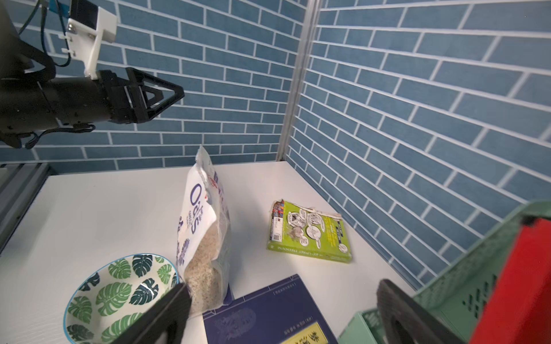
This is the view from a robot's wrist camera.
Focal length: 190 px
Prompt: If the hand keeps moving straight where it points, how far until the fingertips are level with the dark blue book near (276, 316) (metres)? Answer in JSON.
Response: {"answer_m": 0.138}

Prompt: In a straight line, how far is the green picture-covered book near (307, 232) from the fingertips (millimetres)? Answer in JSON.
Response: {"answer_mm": 402}

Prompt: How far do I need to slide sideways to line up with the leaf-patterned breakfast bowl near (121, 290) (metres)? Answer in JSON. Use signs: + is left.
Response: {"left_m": 0.247}

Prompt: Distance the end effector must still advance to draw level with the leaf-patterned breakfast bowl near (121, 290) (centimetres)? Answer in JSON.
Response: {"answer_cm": 13.3}

